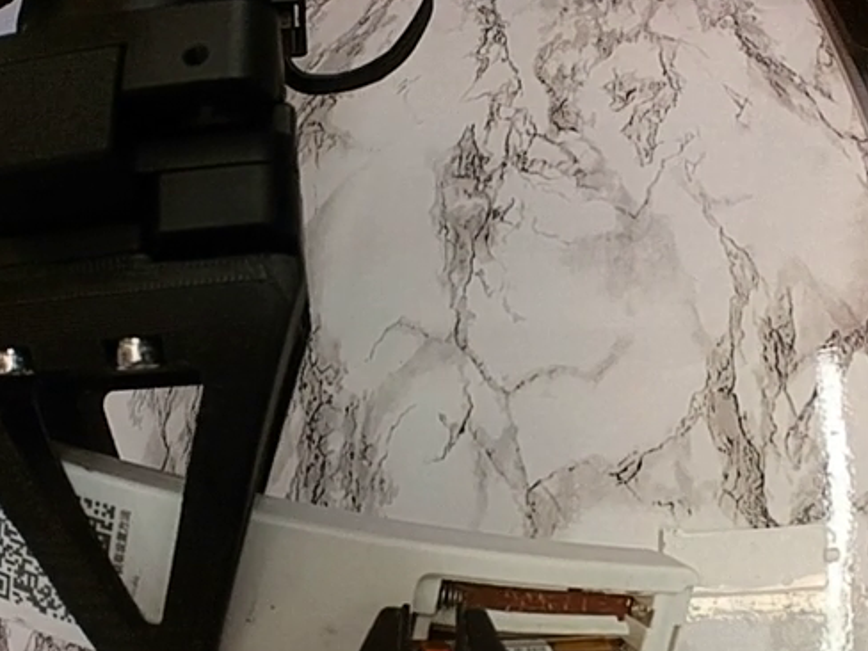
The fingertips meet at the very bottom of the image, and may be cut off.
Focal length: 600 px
How far back from the lens is the remote control at column 345, row 578, in meters?
Answer:
About 0.097 metres from the camera.
How much left-right adjustment before the fingers are lined up with the remote control at column 345, row 578, in meters?
Answer:
Best guess: 0.015 metres to the left.
How much up-down offset separates the remote control at column 345, row 578 from the TCP's approach line in the tool frame, in meters?
Answer:
A correction of 0.006 metres up.
